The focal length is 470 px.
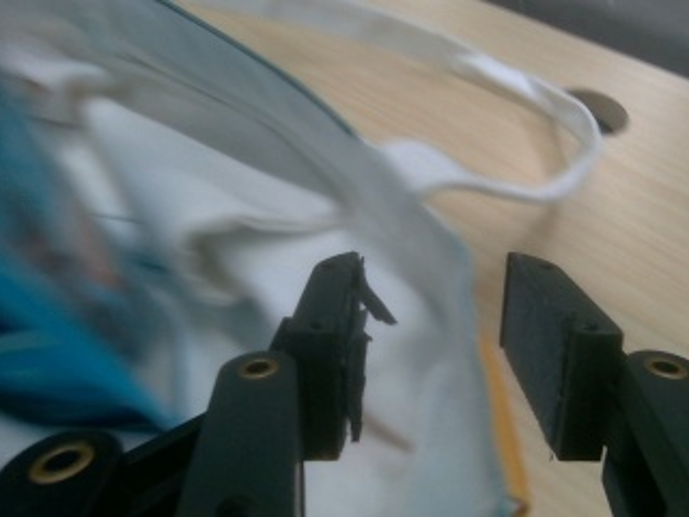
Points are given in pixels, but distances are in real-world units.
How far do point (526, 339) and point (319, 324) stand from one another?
0.129 ft

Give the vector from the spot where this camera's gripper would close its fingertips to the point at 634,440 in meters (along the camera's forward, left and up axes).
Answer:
(-0.049, -0.021, -0.017)

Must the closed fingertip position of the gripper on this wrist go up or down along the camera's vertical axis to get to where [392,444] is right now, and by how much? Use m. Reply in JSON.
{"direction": "down", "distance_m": 0.061}

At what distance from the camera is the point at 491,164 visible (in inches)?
10.74

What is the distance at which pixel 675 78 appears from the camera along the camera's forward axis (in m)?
0.325

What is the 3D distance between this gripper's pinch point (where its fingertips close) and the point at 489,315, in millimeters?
114

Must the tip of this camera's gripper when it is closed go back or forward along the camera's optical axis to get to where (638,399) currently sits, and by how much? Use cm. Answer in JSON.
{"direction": "back", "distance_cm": 5.0}

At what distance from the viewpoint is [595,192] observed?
25.9 cm

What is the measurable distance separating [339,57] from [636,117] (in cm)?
21.2

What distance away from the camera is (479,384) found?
0.181 m

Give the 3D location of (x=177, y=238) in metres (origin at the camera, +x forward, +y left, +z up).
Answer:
(0.219, 0.075, 0.009)

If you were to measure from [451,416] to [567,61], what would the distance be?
11.69 inches

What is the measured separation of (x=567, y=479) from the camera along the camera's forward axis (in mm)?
170

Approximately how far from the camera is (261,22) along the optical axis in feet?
1.218

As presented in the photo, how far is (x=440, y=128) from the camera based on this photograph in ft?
0.963

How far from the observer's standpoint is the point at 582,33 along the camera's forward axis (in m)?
1.586

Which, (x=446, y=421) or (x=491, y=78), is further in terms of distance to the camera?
(x=491, y=78)

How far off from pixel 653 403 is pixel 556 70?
1.110 ft

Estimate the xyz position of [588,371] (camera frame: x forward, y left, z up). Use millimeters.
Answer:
(69, -38, -18)

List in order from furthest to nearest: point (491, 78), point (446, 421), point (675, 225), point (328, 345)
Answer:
point (491, 78) > point (675, 225) > point (446, 421) > point (328, 345)

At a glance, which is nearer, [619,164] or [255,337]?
[255,337]

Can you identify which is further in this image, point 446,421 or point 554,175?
point 554,175

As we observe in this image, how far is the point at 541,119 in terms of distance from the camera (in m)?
0.297

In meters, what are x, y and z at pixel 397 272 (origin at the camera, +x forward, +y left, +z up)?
(0.196, -0.023, -0.006)

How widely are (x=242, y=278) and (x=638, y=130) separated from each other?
0.269 meters

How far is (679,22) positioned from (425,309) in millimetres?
2089

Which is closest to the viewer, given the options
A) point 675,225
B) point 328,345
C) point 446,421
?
point 328,345
